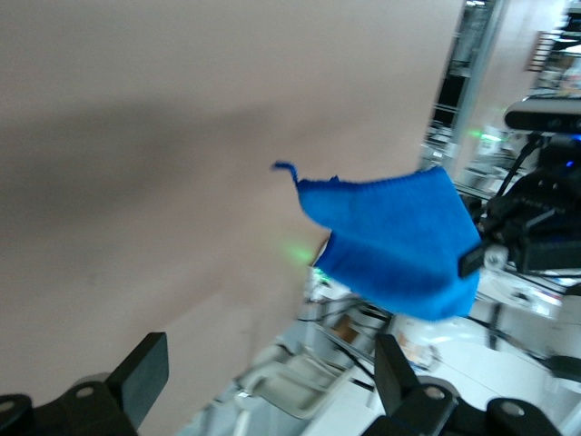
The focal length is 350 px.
what's the forward distance to the towel seen at (390, 241) from the fingertips along the gripper's pointing direction
a. 12.6 cm b. 5.7 cm c. 8.5 cm d. 18.8 cm
=> a
What would it take, sideways and vertically, for the arm to point at the towel seen at (390, 241)?
a. right 8.9 cm, up 3.6 cm b. right 8.9 cm, down 3.6 cm c. left 8.9 cm, up 3.6 cm d. left 8.9 cm, down 3.6 cm
=> a
